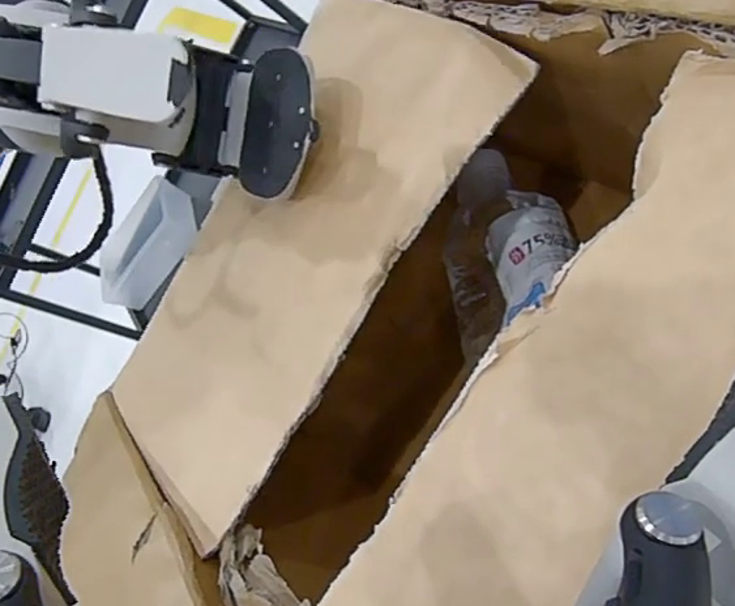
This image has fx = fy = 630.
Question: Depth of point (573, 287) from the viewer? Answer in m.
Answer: Looks like 0.156 m.

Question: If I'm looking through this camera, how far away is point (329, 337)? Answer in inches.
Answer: Roughly 9.1 in.

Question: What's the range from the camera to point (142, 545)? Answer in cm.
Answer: Around 25.3 cm.

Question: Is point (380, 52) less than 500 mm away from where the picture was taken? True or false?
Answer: true

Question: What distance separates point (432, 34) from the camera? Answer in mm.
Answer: About 236 mm from the camera.

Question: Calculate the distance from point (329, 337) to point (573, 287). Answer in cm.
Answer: About 10.1 cm apart.

